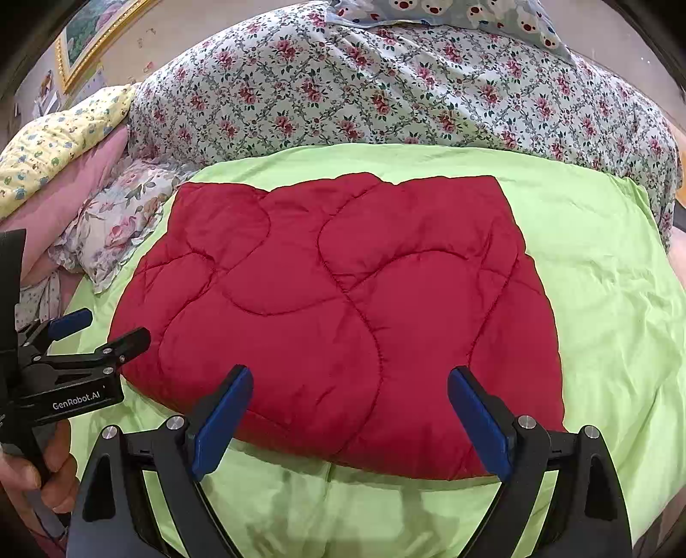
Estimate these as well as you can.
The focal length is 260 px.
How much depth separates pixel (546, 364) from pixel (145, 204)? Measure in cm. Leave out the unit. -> 34.7
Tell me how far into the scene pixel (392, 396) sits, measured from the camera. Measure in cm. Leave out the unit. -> 15.8
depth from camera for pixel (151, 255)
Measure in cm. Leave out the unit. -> 27.8
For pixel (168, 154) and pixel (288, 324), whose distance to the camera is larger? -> pixel (168, 154)
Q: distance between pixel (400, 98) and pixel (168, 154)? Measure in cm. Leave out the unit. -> 64.8
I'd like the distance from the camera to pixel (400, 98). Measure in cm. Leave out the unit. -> 42.1
